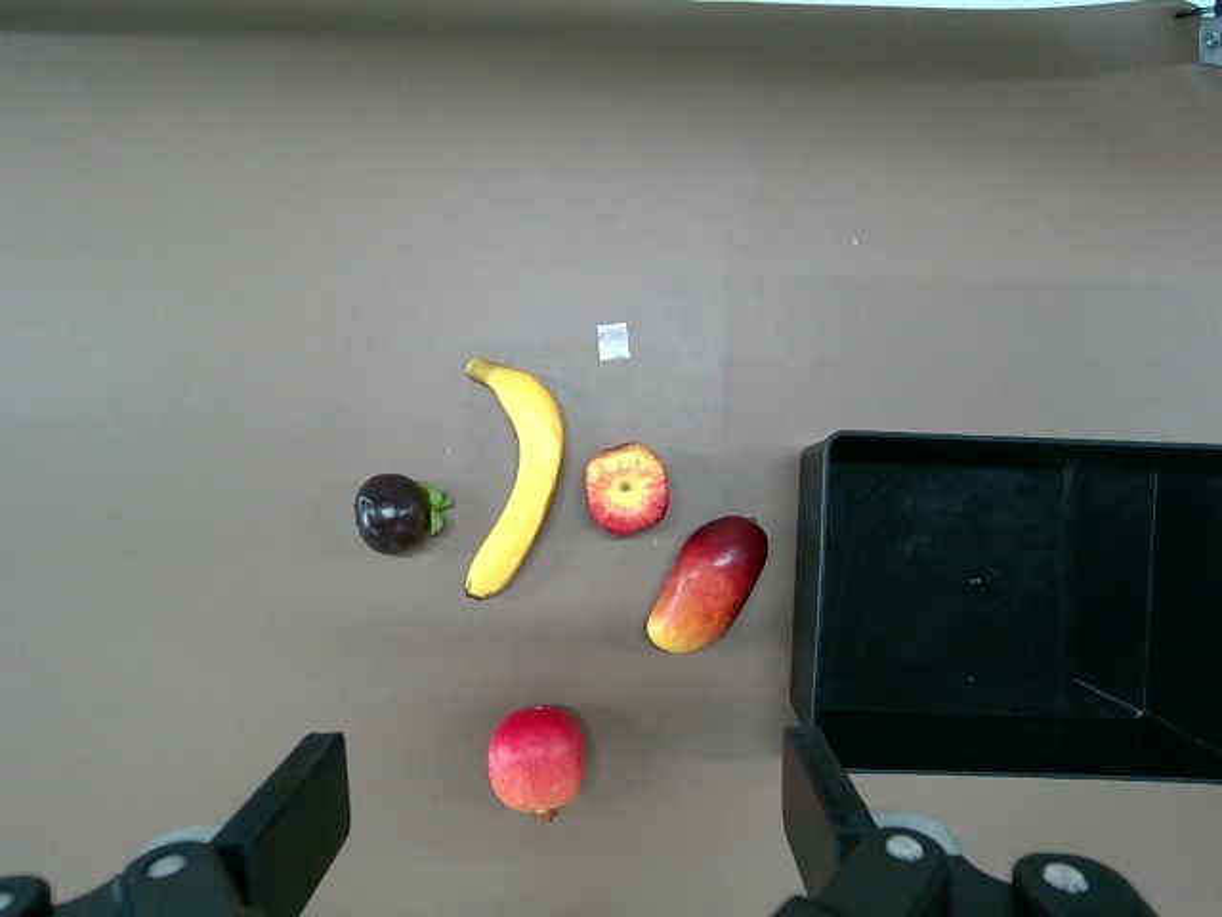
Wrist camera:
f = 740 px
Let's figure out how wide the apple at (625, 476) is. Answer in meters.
around 0.061 meters
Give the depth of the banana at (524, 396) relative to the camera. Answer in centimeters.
around 58.1 centimeters
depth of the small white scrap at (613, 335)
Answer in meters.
around 0.606 meters
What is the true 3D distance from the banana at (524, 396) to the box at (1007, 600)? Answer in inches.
around 17.0 inches
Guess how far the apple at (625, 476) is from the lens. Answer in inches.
around 21.7 inches
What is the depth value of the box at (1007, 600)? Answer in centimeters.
around 61.2 centimeters
